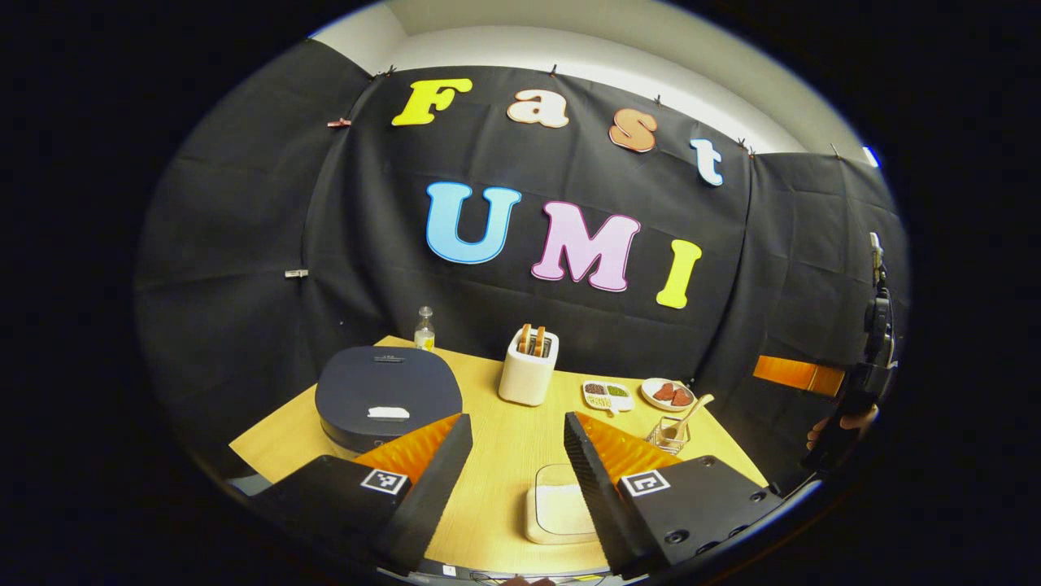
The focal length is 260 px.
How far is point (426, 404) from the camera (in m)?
0.322
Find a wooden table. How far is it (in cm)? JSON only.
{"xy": [503, 439], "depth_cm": 49.1}
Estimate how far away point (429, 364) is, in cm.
43.0
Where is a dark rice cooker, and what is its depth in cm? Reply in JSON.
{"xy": [387, 396], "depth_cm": 30.8}
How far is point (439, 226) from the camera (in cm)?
88.2
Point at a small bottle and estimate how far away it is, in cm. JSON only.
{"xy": [424, 329], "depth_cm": 78.3}
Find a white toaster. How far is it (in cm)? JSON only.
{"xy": [529, 369], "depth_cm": 61.2}
